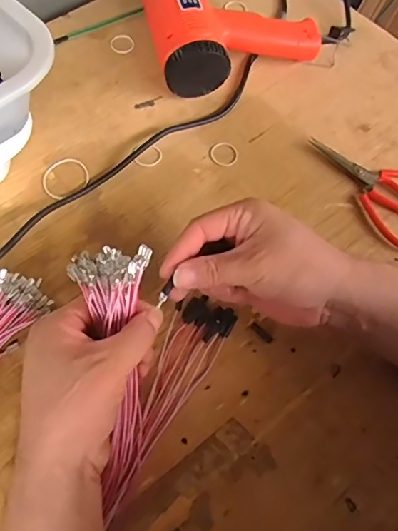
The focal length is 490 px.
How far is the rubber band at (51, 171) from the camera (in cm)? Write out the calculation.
Endpoints: (43, 189), (85, 165)
Actual size ≈ 4.9 cm
Apparent size = √((85 − 43)² + (189 − 165)²) = 48 px
Depth = focal length × actual size / apparent size = 490 × 4.9 / 48 = 50.0 cm
